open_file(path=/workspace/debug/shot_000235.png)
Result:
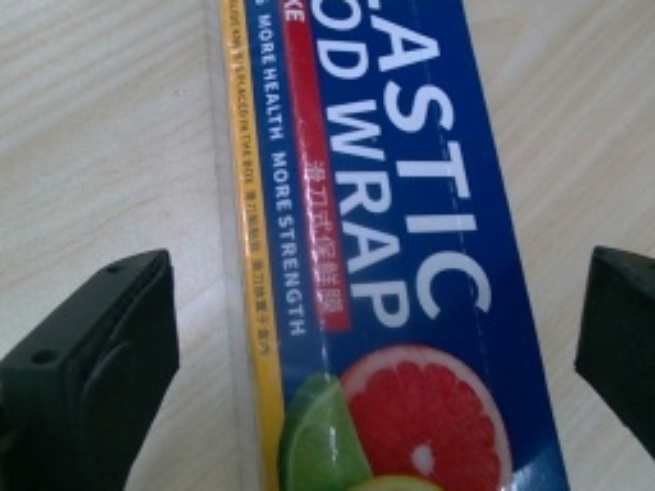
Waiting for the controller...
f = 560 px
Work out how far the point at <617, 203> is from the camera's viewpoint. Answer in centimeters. 17.1
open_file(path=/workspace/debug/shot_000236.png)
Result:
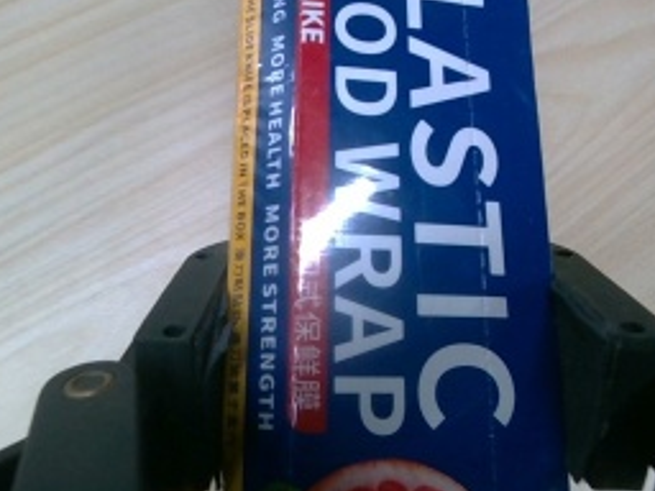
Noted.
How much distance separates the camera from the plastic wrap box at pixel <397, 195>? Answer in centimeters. 8.9
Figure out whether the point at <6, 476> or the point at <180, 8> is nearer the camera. point at <6, 476>
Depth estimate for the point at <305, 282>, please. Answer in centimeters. 8.4
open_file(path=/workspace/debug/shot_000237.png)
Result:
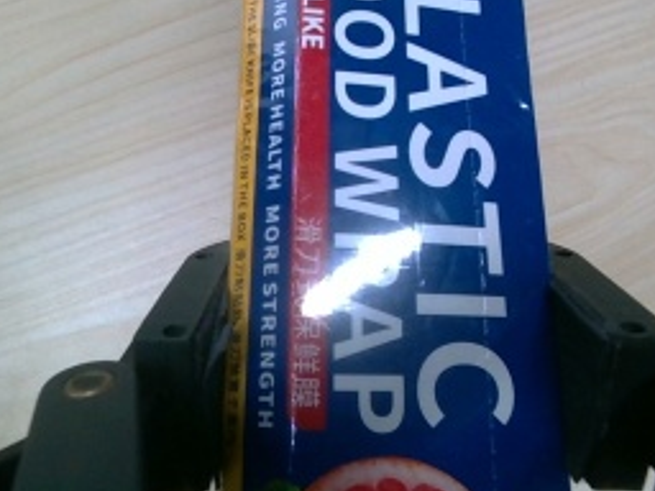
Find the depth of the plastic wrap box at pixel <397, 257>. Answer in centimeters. 8.6
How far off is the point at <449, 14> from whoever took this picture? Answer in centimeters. 10.5
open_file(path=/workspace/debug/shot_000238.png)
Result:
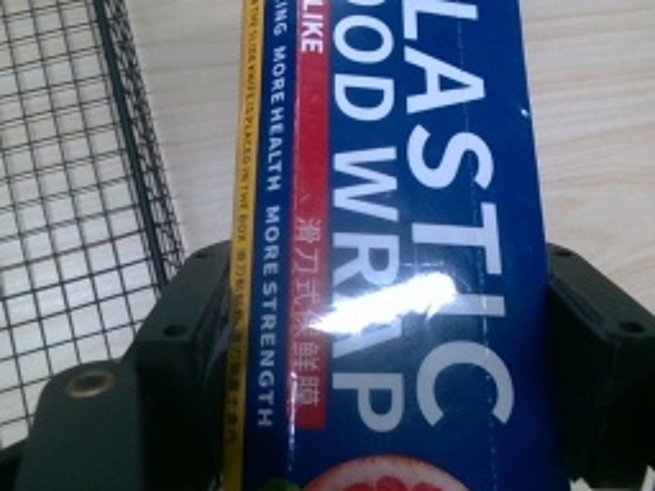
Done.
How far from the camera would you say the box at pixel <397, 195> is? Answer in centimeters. 8.9
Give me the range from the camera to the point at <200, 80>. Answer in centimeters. 26.4
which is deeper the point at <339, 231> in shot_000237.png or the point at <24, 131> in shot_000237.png point at <24, 131> in shot_000237.png
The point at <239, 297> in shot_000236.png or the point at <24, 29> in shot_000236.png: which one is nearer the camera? point at <239, 297> in shot_000236.png
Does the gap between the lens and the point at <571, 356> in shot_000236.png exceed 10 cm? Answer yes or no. no
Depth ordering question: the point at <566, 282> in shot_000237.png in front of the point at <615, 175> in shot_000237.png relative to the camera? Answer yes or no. yes
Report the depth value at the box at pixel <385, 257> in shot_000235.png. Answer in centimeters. 9.2
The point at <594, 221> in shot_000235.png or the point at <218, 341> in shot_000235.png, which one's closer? point at <218, 341> in shot_000235.png
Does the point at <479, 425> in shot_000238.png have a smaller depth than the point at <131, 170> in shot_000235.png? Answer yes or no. yes
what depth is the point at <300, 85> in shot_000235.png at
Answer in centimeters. 9.8
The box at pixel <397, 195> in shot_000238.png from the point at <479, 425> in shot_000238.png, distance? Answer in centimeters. 3.7
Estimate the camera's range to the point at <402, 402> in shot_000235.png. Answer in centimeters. 8.6
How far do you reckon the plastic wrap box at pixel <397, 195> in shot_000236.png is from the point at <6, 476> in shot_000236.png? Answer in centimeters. 6.5
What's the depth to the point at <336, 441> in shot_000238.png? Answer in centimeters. 7.6
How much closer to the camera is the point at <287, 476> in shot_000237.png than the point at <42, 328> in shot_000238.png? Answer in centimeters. 16.5
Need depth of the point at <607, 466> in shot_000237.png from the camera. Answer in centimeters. 7.7
